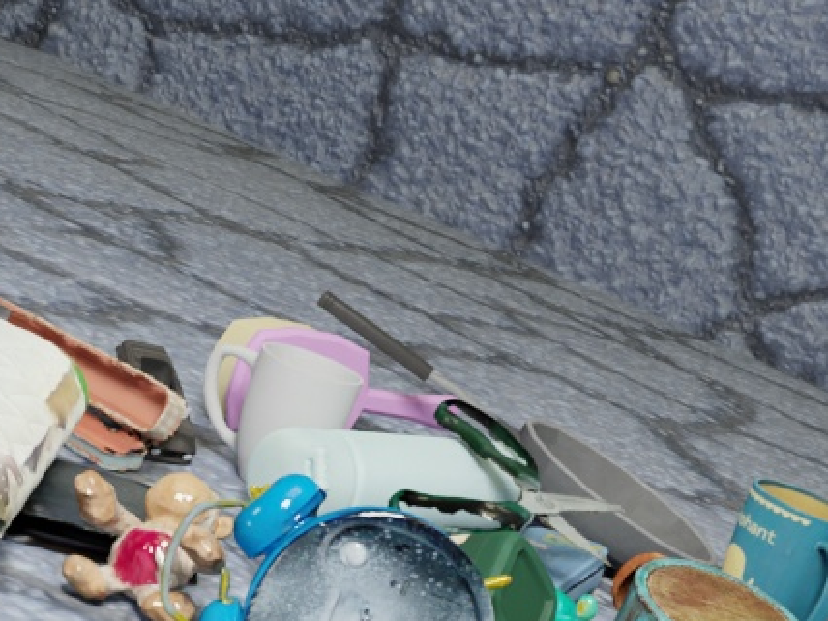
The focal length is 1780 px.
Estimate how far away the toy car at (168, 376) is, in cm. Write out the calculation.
Edges: (141, 340), (179, 464)
Actual size across the line of sight ≈ 8.7 cm
Size in pixels = √((179 - 141)² + (464 - 340)²) = 130 px
Depth = focal length · actual size / size in pixels = 1780 · 8.7 / 130 = 119.1 cm
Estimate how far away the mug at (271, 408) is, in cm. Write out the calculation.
Edges: (217, 430), (341, 362)
Actual size across the line of sight ≈ 9.6 cm
Size in pixels = √((341 - 217)² + (430 - 362)²) = 141 px
Depth = focal length · actual size / size in pixels = 1780 · 9.6 / 141 = 121.2 cm
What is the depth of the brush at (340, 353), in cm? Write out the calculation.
Edges: (220, 400), (445, 394)
Actual size across the line of sight ≈ 17.1 cm
Size in pixels = √((445 - 220)² + (400 - 394)²) = 225 px
Depth = focal length · actual size / size in pixels = 1780 · 17.1 / 225 = 135.3 cm
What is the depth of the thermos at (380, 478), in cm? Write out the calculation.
Edges: (248, 458), (522, 492)
Actual size across the line of sight ≈ 18.2 cm
Size in pixels = √((522 - 248)² + (492 - 458)²) = 276 px
Depth = focal length · actual size / size in pixels = 1780 · 18.2 / 276 = 117.4 cm
